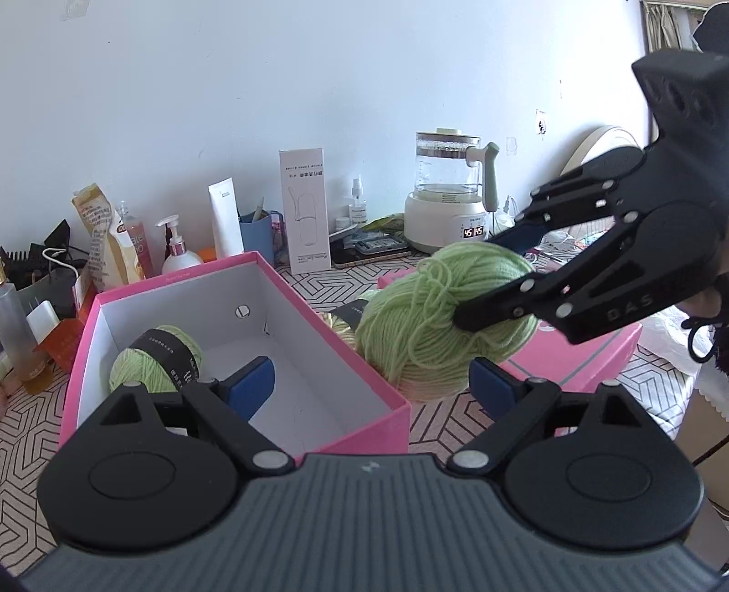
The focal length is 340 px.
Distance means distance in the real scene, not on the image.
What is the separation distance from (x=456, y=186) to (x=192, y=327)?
497mm

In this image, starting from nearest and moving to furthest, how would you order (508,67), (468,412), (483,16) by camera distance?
(468,412) < (483,16) < (508,67)

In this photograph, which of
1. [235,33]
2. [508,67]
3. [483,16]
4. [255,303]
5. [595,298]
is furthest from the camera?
[508,67]

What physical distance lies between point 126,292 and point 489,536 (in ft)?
1.266

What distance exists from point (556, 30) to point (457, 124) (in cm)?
72.9

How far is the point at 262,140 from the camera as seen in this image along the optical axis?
1.842ft

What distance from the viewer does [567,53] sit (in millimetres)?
926

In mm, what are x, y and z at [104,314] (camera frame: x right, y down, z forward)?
(-292, 34, 290)

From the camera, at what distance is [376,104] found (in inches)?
25.64

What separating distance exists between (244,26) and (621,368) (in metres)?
0.776

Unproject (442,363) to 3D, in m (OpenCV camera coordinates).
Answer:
(0.041, 0.045, 0.184)

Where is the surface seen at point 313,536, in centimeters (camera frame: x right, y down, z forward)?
(-0.8, 3.8, 4.0)

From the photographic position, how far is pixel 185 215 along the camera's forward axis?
0.533 metres

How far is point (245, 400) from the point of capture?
4.40 inches

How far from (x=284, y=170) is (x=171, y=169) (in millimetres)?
210

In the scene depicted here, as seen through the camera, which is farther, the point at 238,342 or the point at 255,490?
the point at 238,342

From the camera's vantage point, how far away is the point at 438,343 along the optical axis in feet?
0.602

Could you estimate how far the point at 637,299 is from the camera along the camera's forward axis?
0.099m

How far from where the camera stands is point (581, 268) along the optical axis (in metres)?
0.126

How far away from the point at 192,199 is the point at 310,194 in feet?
0.710

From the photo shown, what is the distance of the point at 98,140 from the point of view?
397mm

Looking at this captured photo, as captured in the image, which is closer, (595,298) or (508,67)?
(595,298)

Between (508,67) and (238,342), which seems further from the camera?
(508,67)
